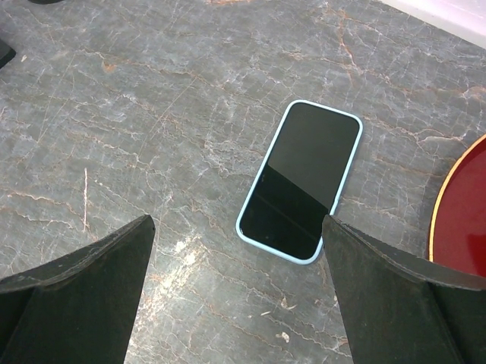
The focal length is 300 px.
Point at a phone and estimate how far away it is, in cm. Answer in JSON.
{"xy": [296, 189], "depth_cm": 26.6}
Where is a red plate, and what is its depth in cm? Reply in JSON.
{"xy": [458, 227], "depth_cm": 24.5}
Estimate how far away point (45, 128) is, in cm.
33.9
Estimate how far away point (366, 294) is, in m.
0.10
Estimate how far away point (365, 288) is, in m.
0.10
